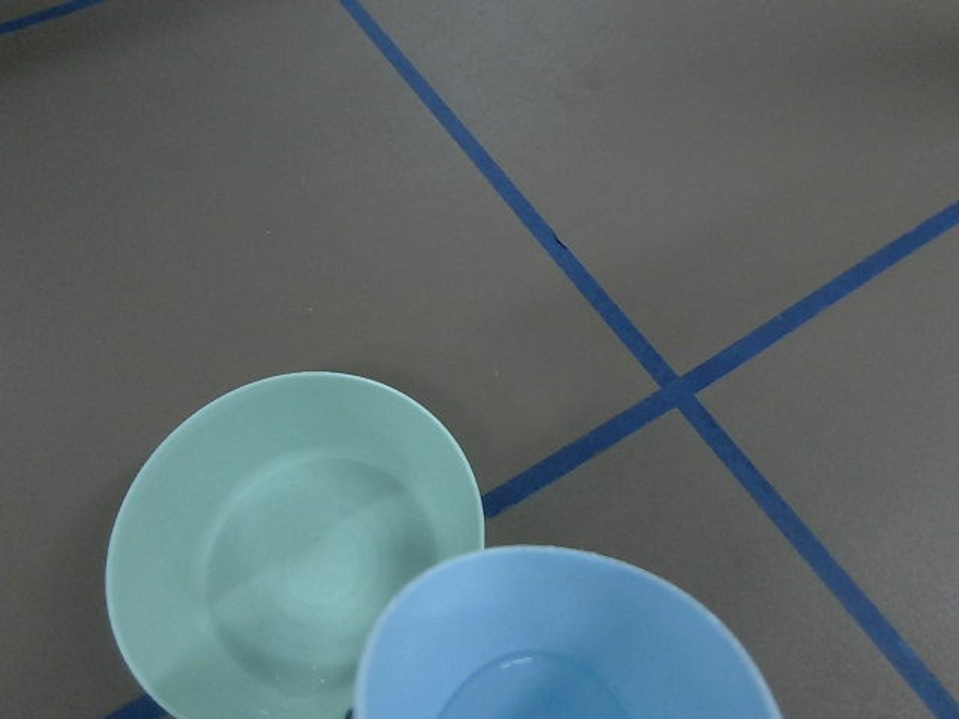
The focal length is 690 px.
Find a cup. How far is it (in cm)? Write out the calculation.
Position in the image: (511, 632)
Endpoints: (372, 632), (730, 632)
Size in pixels = 730 - 372 = 358 px
True size: about 8.3 cm
Depth = focal length * true size / size in pixels = 690 * 8.3 / 358 = 16.0 cm
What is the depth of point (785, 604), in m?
0.258
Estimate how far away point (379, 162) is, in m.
0.364
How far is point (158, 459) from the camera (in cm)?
23.6
